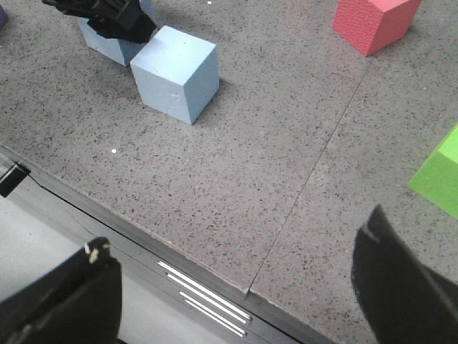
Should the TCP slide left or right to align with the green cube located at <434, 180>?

Right.

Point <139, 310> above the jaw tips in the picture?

No.

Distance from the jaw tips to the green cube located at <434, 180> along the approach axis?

About 6.8 in.

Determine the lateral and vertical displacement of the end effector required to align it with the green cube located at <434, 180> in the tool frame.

6.6 in to the right, then 1.8 in down.

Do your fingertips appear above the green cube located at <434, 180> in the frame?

No.

